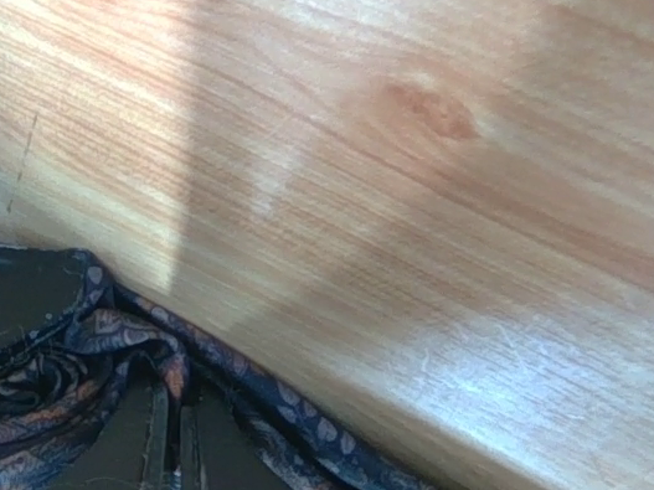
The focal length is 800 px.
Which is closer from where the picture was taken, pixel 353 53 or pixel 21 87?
pixel 353 53

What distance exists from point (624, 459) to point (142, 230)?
0.075 m

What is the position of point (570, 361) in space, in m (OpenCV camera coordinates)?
(0.029, 0.014, 0.101)

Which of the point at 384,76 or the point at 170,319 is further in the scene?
the point at 170,319

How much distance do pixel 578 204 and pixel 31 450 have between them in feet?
0.319

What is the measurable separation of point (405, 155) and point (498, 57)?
1.6 centimetres

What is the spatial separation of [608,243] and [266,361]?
6.4 cm

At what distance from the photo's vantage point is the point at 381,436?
13.3cm

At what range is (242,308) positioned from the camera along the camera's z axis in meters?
0.126

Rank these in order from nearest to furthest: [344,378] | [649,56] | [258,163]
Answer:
[649,56], [258,163], [344,378]

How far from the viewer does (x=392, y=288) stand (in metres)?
0.107

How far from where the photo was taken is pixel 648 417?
0.102 m

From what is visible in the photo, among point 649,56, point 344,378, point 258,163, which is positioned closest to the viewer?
point 649,56

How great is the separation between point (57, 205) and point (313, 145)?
5.6cm

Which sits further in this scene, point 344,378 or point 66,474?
point 344,378

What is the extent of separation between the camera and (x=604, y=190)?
8.3 centimetres

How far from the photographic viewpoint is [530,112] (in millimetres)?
81

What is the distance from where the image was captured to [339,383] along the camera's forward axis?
0.128 metres

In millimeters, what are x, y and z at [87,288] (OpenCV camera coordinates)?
(-40, 7, 130)

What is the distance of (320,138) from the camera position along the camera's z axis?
94 mm

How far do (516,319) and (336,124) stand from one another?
1.26 inches

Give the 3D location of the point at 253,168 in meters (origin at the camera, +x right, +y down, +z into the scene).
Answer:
(-0.010, -0.010, 0.103)

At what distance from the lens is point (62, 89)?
109 mm
